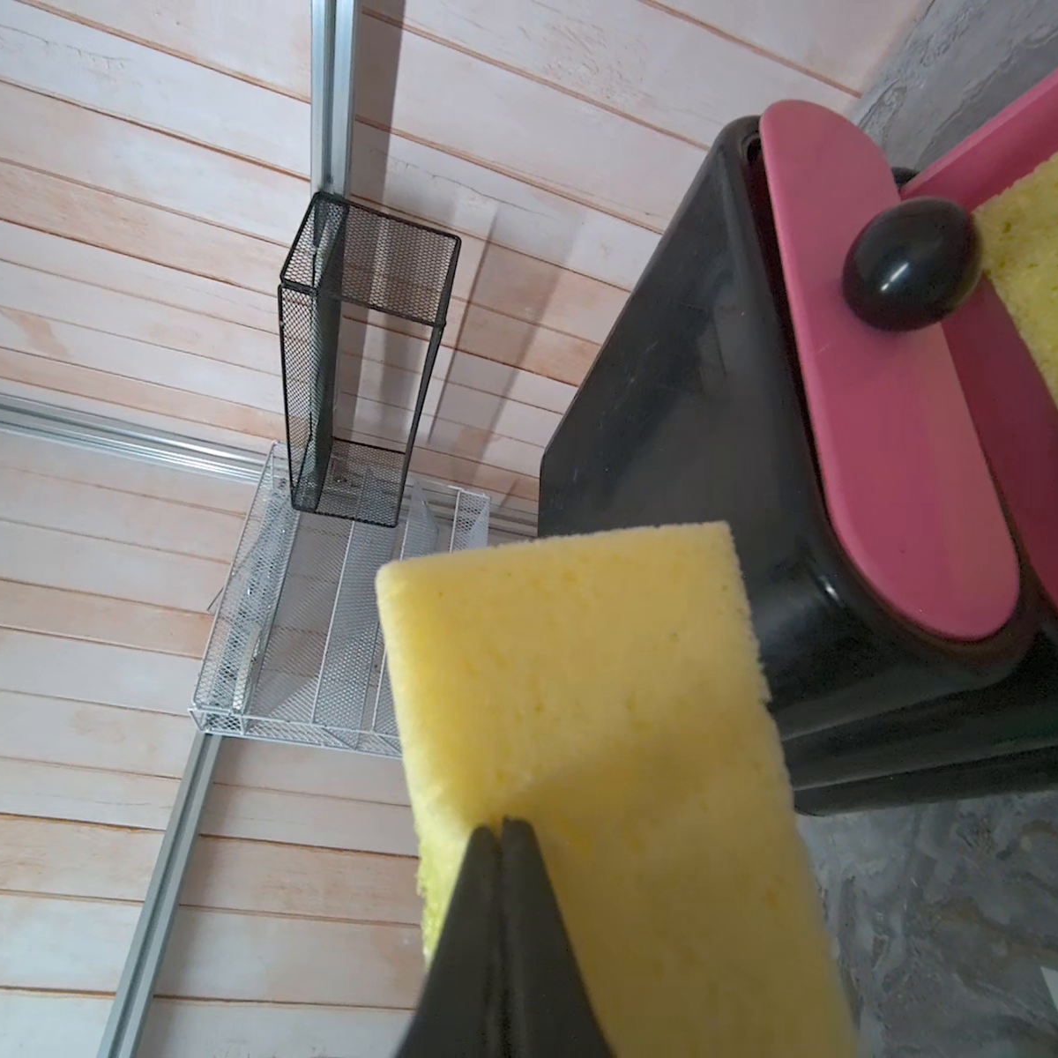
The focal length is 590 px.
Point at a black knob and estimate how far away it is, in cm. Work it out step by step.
Position in the image: (912, 258)
Edge pixels: (885, 212), (939, 320)
Size in the image = √((939 − 885)² + (320 − 212)²) = 121 px
Real size ≈ 3.0 cm
Distance from the camera = focal length × real size ÷ size in the image = 590 × 3.0 ÷ 121 = 14.6 cm
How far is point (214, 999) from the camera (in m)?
0.617
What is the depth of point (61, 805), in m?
0.659
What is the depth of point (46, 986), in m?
0.592
